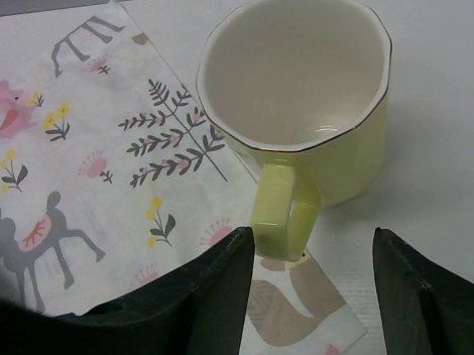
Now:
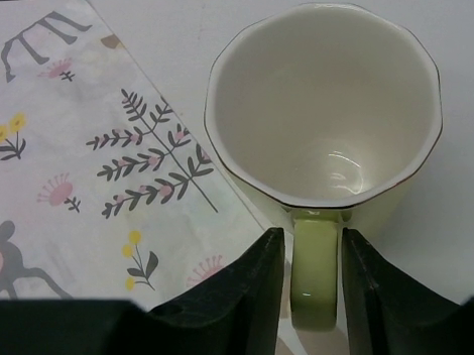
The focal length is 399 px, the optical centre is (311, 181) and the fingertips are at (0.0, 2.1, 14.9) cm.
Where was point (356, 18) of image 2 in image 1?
[325, 0]
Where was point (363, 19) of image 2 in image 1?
[331, 0]
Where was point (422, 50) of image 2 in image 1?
[379, 24]
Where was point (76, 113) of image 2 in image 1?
[110, 100]
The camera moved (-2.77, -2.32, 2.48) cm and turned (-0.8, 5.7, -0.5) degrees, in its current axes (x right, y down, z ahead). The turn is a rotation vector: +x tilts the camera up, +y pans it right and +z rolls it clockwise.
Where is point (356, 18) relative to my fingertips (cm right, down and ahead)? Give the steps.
In image 1: (325, 0)
Lens distortion: small
Without the rotation = (325, 0) rotated by (0.8, -5.7, 0.5) degrees = (287, -7)
Disparity in x = 287 - 356 = -69 px
Pixels from centre = 287 - 311 = -24 px
Depth = (focal length * move right - pixels from centre * move ahead) / disparity = (399 * (-2.77) - (-24) * 2.48) / (-69) = (-1105.23 - (-59.52)) / (-69) = -1045.71 / (-69) = 15.2 cm
Right of the camera = (x - centre x) * depth / focal length = (356 - 311) * 15.2 / 399 = 1.7 cm
Down from the camera = (y - centre y) * depth / focal length = (18 - 181) * 15.2 / 399 = -6.2 cm
Offset = (right, down, depth) - fingertips = (1.7, -6.2, 15.2) - (0.0, 2.1, 14.9) = (1.7, -8.3, 0.3) cm
Is that point where the fingertips would close? no
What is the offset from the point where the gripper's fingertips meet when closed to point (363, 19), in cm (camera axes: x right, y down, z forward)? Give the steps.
In image 1: (331, 0)
Lens distortion: small
Without the rotation = (331, 0) rotated by (0.8, -5.7, 0.5) degrees = (293, -7)
Disparity in x = 293 - 363 = -70 px
Pixels from centre = 293 - 311 = -18 px
Depth = (focal length * move right - pixels from centre * move ahead) / disparity = (399 * (-2.77) - (-18) * 2.48) / (-70) = (-1105.23 - (-44.64)) / (-70) = -1060.59 / (-70) = 15.2 cm
Right of the camera = (x - centre x) * depth / focal length = (363 - 311) * 15.2 / 399 = 2.0 cm
Down from the camera = (y - centre y) * depth / focal length = (19 - 181) * 15.2 / 399 = -6.2 cm
Offset = (right, down, depth) - fingertips = (2.0, -6.2, 15.2) - (0.0, 2.1, 14.9) = (2.0, -8.3, 0.3) cm
Is that point where the fingertips would close? no
